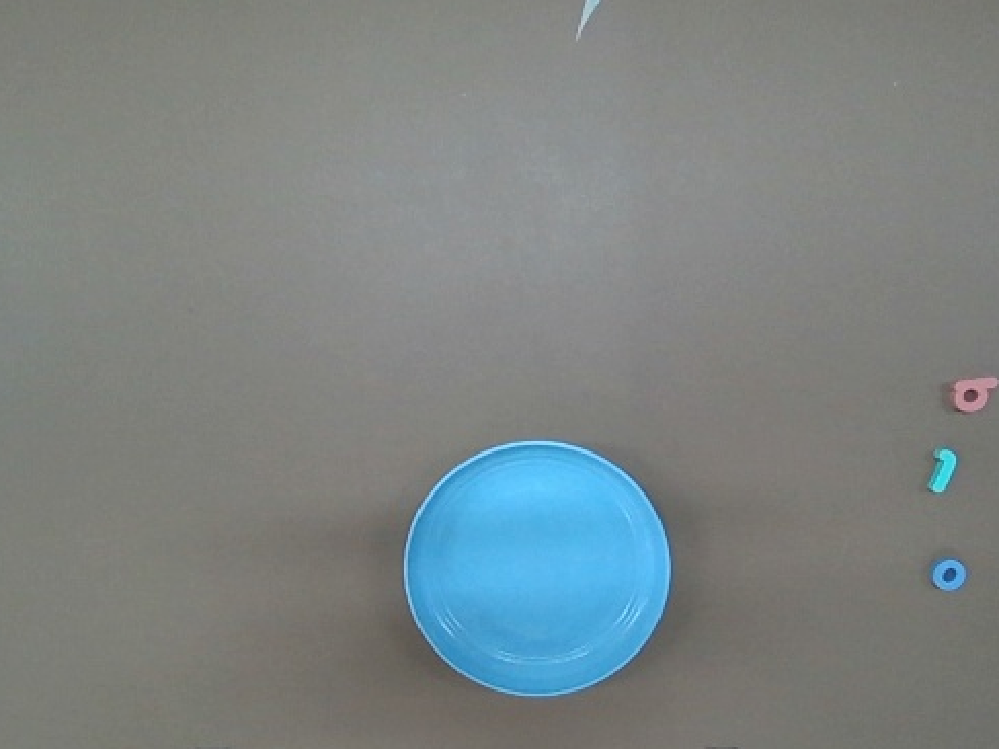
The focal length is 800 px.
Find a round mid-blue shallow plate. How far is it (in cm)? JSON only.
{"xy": [536, 548], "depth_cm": 60.9}
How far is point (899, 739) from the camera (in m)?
0.639
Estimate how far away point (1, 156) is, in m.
0.567
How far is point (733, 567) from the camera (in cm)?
61.6
